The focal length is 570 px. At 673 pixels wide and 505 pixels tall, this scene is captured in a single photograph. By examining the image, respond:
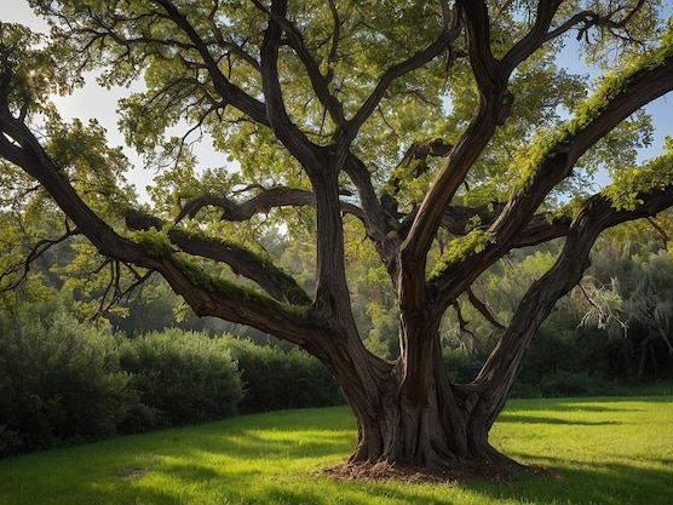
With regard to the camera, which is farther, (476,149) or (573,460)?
(573,460)

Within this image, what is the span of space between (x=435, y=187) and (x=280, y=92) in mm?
2929

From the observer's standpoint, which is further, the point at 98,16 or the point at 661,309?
the point at 661,309

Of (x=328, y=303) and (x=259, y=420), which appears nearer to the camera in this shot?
(x=328, y=303)

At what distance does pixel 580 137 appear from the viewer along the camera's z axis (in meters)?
6.82

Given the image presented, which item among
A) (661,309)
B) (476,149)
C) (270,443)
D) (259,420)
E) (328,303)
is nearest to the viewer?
(476,149)

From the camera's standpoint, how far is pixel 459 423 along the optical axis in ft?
25.6

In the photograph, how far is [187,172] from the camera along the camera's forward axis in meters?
10.9

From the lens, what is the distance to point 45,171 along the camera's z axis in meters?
6.74

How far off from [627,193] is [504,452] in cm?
514

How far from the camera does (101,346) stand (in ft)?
44.9

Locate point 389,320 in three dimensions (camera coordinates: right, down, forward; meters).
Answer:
(3.25, 4.18, 34.84)

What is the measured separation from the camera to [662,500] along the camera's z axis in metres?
5.81

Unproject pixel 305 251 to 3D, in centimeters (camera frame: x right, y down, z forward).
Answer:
(-108, -4, 1992)

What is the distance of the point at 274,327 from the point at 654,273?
28533 mm

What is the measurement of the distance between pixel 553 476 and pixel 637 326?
27408 mm

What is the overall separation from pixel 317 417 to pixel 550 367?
19.5 metres

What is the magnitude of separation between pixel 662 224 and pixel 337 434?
8075 millimetres

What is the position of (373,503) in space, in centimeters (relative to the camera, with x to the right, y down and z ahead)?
(36, 246, 556)

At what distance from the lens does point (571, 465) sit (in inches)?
323

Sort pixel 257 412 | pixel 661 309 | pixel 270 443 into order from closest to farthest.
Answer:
1. pixel 270 443
2. pixel 257 412
3. pixel 661 309

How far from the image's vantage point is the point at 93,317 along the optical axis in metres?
9.68

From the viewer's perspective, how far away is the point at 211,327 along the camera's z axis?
141ft
